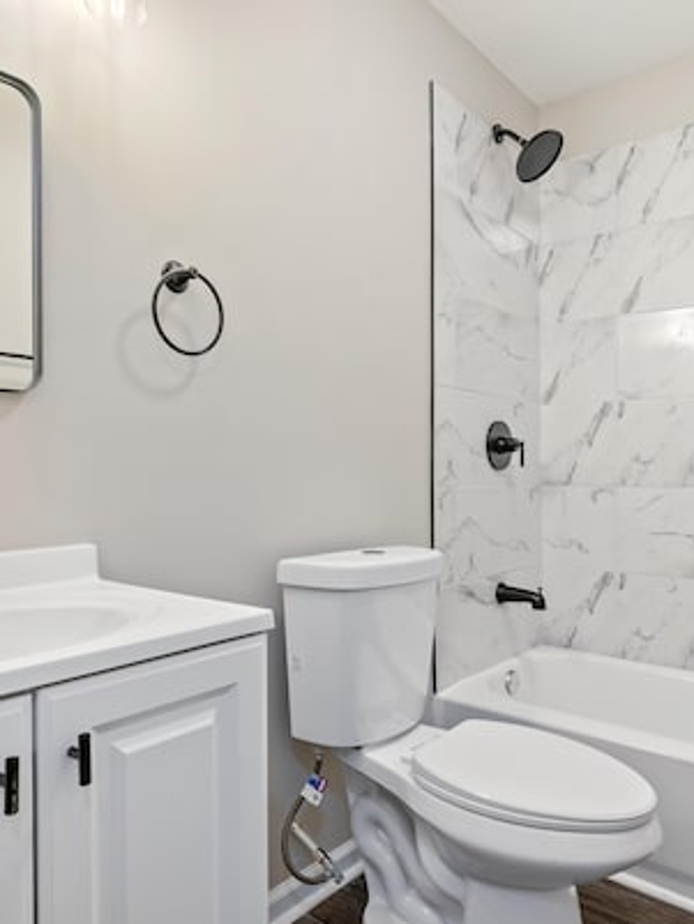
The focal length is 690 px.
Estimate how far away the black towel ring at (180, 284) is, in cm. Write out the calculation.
Edges: (188, 264), (188, 358)
Actual size ≈ 19.4 cm
Size in pixels = 358 - 264 = 94 px
Distance from the camera = focal length · actual size / size in pixels = 690 · 19.4 / 94 = 142.4 cm
